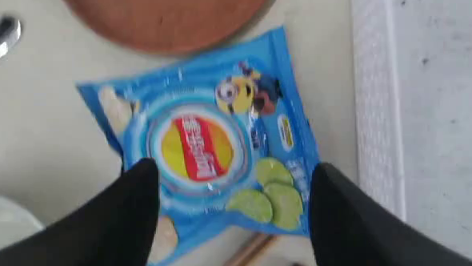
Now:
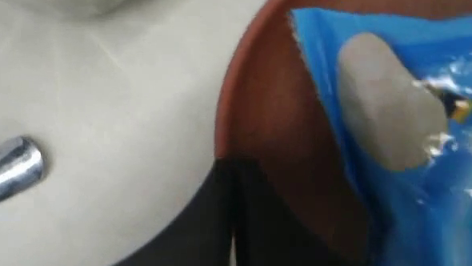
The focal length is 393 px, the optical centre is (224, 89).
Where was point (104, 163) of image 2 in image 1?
[53, 27]
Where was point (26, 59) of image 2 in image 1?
out of view
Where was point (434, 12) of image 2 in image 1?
out of view
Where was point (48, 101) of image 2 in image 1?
[16, 9]
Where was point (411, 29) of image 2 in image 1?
out of view
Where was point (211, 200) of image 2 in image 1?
on the gripper
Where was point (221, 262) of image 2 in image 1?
on the gripper
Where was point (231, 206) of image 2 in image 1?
on the gripper
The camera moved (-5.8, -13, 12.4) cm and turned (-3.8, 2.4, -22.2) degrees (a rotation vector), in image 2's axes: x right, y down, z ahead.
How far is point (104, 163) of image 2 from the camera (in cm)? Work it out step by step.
In image 1: (53, 27)
Lens distortion: small
Without the rotation = (53, 27) rotated by (3.8, -2.4, 22.2) degrees = (73, -67)
Parallax in y = -67 − 163 = -230 px
Pixels from centre = -67 − 89 = -156 px
Depth = (focal length × move down − pixels from centre × move ahead) ÷ parallax = (393 × (-13) − (-156) × 12.4) ÷ (-230) = (-5109 − (-1934.4)) ÷ (-230) = -3174.6 ÷ (-230) = 13.8 cm
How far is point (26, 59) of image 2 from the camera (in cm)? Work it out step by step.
In image 1: out of view, so can't triangulate
Estimated depth ≈ 14.3 cm
